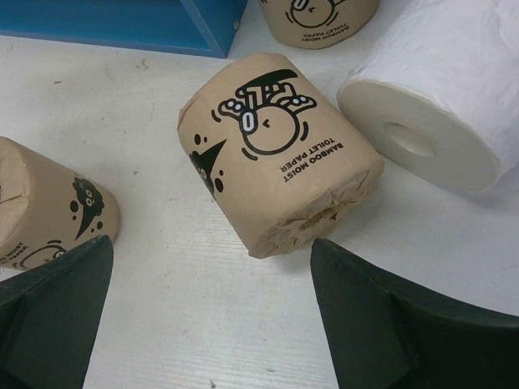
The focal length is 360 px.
If a pan meant to centre the white roll at 455,96 went the wrong way, which edge of the view would the white roll at 455,96 drift toward, right or left?
Answer:
right
Which is safer from a crop that removes the bottom part of the photo, the printed tan roll at 287,164 or the white roll at 455,96?
Answer:
the white roll
From the camera's view, the space between the printed tan roll at 287,164 and the white roll at 455,96 lies on which side of the white roll at 455,96, left or right?
Answer:
left
Plotting raw top-origin pixel (x, y) centers on a standard y-up chart, which point sits nearer the chart's bottom, the printed tan roll at 287,164 or the white roll at 455,96?
Answer:
the white roll
